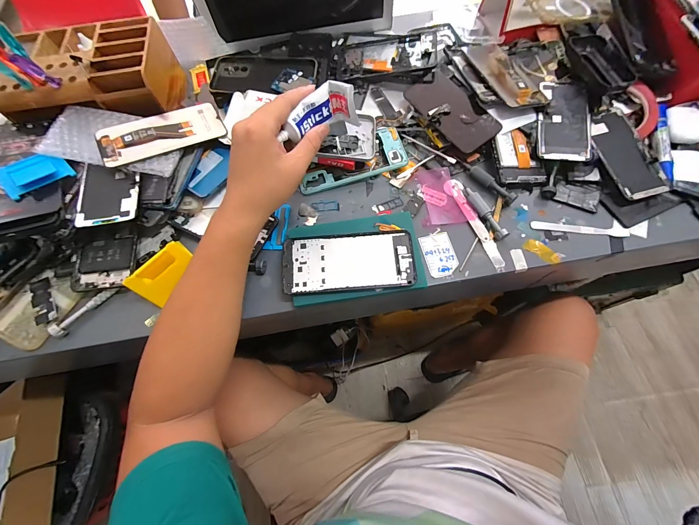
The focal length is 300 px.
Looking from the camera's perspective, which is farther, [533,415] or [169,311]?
[533,415]

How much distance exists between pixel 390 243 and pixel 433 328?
750 mm

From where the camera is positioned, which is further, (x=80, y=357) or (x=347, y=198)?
(x=80, y=357)

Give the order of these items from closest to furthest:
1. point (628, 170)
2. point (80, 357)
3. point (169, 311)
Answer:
point (169, 311) < point (628, 170) < point (80, 357)

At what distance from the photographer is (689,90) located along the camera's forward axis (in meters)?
0.426

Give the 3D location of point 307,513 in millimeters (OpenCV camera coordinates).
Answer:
(-65, 393, 469)

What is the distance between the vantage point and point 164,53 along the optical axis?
463mm

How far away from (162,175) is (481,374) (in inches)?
24.73

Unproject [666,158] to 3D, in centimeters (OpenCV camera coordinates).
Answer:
(43.1, -14.1, 40.7)

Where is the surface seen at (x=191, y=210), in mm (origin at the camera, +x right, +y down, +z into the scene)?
(-218, -71, 412)

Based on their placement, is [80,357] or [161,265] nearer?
[161,265]

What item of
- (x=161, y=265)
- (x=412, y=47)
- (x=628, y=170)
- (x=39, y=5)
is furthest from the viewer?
(x=39, y=5)

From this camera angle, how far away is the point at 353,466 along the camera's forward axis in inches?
19.81

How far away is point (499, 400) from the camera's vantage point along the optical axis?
0.538m

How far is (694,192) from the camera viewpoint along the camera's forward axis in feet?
1.298

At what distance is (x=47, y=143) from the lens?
39.1cm

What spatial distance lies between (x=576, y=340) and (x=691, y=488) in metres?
0.798

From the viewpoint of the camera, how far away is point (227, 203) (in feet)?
1.071

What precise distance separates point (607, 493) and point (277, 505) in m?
0.963

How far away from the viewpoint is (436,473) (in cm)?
36.9

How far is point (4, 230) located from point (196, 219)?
0.216 metres

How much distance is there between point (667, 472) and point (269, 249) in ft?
4.226

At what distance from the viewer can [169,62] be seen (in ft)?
1.556
